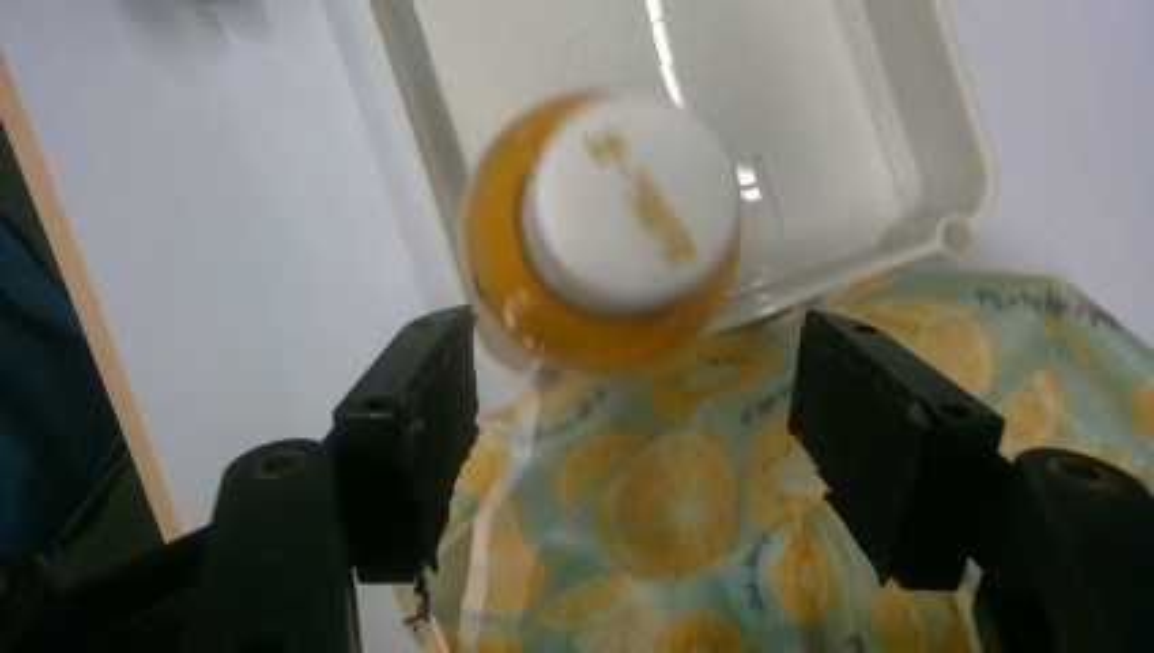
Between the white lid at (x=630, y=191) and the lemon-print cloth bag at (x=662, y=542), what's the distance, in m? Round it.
About 0.12m.

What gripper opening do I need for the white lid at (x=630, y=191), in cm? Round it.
The white lid at (x=630, y=191): about 3cm.

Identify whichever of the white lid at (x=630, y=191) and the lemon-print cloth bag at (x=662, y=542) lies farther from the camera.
That would be the lemon-print cloth bag.

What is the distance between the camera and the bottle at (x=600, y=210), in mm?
It's 84mm away.

